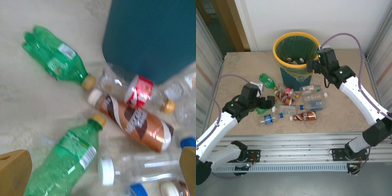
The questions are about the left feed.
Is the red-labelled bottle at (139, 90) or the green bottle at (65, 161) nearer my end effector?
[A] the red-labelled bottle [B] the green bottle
[B] the green bottle
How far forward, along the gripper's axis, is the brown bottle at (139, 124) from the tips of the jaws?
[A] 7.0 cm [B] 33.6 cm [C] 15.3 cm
[C] 15.3 cm
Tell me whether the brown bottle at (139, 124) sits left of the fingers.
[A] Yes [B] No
[B] No
